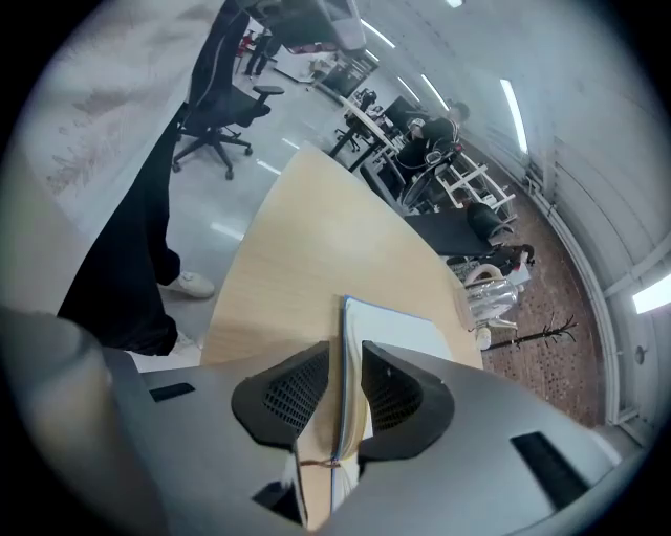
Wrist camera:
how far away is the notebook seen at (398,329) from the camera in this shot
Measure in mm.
approx. 197 mm

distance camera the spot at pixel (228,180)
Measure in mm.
approx. 861 mm

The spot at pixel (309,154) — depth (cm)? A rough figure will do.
approx. 25 cm

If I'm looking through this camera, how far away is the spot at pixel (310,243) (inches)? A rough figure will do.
approx. 7 in

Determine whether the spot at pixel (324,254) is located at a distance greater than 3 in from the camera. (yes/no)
yes

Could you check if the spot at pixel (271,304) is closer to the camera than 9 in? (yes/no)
yes

